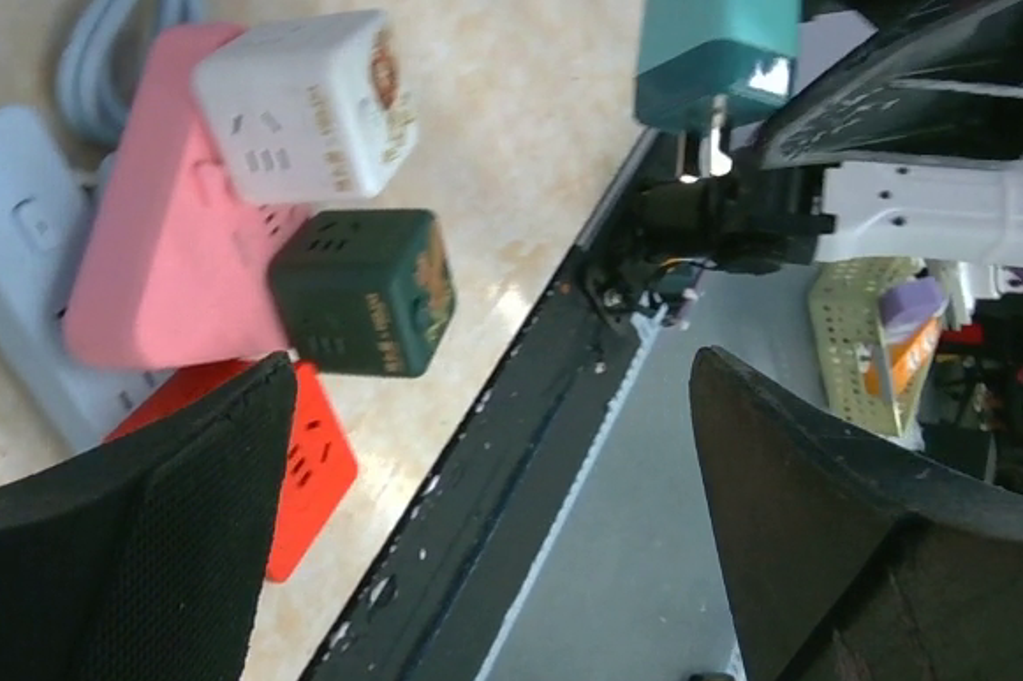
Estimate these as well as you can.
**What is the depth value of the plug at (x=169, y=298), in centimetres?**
Approx. 25.6 cm.

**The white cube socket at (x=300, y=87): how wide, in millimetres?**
Approx. 73 mm.

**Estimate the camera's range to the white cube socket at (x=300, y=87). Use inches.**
Approx. 9.9 in.

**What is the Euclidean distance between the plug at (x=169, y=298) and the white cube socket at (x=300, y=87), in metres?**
Approx. 0.084 m.

